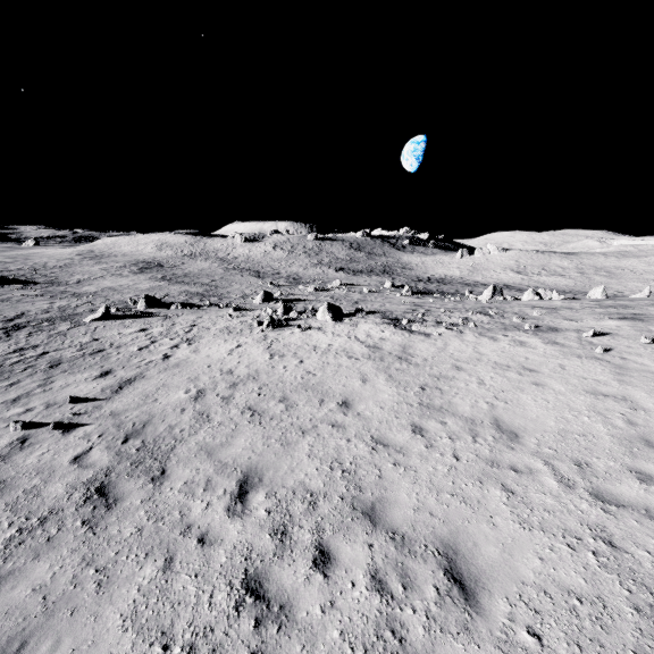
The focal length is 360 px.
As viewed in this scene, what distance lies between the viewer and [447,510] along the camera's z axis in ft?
20.1

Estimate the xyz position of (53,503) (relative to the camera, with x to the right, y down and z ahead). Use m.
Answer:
(-5.23, 3.39, 6.83)

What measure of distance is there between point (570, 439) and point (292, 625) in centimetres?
662

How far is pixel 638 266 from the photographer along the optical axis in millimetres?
65587

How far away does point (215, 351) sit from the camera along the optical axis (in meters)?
16.9

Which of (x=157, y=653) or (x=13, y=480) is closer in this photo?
(x=157, y=653)

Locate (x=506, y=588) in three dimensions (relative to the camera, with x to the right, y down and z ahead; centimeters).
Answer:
(238, 347, 472)

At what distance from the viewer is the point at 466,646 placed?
410 centimetres

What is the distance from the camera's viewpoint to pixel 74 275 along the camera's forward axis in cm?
5789

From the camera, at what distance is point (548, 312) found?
59.7ft

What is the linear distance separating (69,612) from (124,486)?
270 cm

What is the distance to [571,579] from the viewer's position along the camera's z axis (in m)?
4.77

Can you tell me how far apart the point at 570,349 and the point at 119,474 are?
14.0m

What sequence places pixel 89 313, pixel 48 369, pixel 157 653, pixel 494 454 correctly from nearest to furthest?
pixel 157 653 < pixel 494 454 < pixel 48 369 < pixel 89 313

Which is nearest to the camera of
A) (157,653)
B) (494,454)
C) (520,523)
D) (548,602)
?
(157,653)

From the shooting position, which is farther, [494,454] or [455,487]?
[494,454]

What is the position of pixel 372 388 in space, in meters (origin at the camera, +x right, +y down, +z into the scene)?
(1.42, 1.93, 11.16)

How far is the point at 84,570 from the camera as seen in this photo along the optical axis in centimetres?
535

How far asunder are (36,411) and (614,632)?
46.2 ft

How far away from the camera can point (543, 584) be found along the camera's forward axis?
4738 millimetres

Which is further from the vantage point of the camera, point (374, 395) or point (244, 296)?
point (244, 296)

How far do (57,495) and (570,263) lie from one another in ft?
283

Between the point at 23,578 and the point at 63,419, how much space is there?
20.1ft
